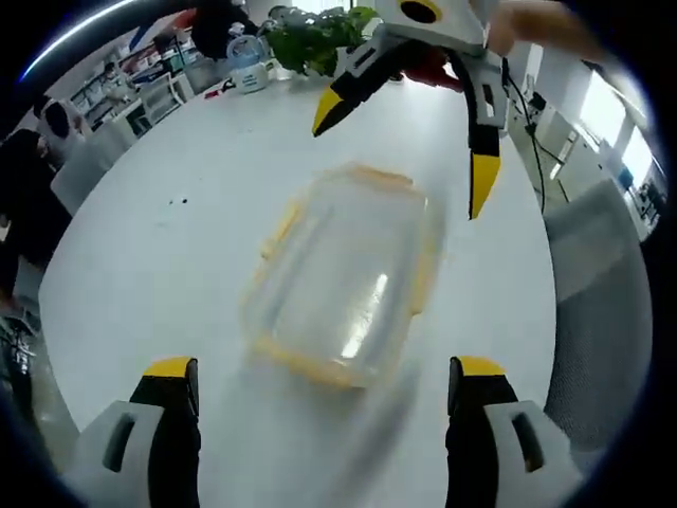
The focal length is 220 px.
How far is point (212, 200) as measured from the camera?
29.6cm

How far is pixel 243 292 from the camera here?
22.2 cm

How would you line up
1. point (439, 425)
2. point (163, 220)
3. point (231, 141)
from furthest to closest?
point (231, 141) → point (163, 220) → point (439, 425)

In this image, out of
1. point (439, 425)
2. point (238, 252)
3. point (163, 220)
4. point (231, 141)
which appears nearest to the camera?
point (439, 425)

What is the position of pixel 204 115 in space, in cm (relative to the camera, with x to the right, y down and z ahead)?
(-40.2, -43.6, 50.6)

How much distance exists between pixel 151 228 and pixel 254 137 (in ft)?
0.851

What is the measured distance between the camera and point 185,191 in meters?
0.318

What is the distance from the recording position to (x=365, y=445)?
5.68 inches

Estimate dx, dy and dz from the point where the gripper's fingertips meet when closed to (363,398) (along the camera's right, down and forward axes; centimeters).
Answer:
(2.8, 7.4, 4.3)

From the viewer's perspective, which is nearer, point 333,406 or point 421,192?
point 333,406

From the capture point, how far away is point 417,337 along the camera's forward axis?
192mm

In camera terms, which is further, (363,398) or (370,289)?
(370,289)

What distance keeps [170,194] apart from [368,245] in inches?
14.23

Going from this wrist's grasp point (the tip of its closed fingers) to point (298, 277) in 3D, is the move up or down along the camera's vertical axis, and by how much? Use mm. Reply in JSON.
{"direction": "up", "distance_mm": 29}

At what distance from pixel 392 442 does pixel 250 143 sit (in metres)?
0.493

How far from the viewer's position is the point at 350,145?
34.0 cm

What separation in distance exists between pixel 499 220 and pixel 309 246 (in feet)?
0.885

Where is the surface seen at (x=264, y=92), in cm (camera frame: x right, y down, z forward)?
(-21.8, -51.5, 54.1)

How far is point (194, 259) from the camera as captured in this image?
246 millimetres

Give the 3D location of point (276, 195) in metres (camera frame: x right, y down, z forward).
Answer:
(-0.078, -0.083, 0.288)

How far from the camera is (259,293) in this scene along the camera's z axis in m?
0.221

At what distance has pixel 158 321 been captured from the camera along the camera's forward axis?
20.6 centimetres

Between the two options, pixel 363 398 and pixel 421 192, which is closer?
pixel 363 398

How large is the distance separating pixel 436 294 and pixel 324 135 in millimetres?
319

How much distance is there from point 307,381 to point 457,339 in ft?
0.490

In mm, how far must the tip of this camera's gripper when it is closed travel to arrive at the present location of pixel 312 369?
80

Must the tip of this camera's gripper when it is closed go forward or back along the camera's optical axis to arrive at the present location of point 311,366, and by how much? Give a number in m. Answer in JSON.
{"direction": "forward", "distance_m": 0.060}
